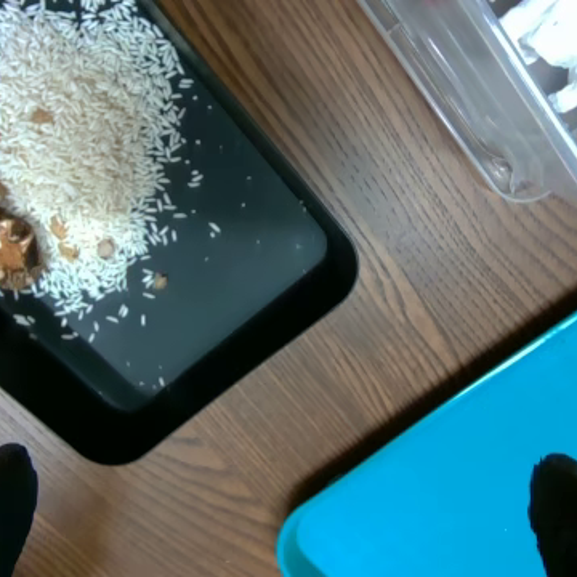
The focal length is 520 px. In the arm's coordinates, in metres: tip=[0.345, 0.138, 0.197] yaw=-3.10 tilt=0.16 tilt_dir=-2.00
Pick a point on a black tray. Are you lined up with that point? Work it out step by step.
Black tray: at (260, 279)
Spot straight below the gripper: (259, 238)
Offset right in the picture ≈ 0.001 m
Offset up in the picture ≈ -0.024 m
Picture right, in the arm's axes = (cos(yaw), sin(yaw)) = (cos(-3.10), sin(-3.10)) = (-0.999, -0.042)
Picture up, in the arm's axes = (-sin(yaw), cos(yaw)) = (0.042, -0.999)
Move = offset right * picture right + offset up * picture up = 0.001 * (-0.999, -0.042) + (-0.024) * (0.042, -0.999) = (-0.002, 0.024) m
Target = tip + move = (0.345, 0.138) + (-0.002, 0.024) = (0.343, 0.162) m
Length of the move = sqrt((-0.002)^2 + 0.024^2) = 0.024 m
Lined up (within 0.02 m)? 0.024 >= 0.02, so no
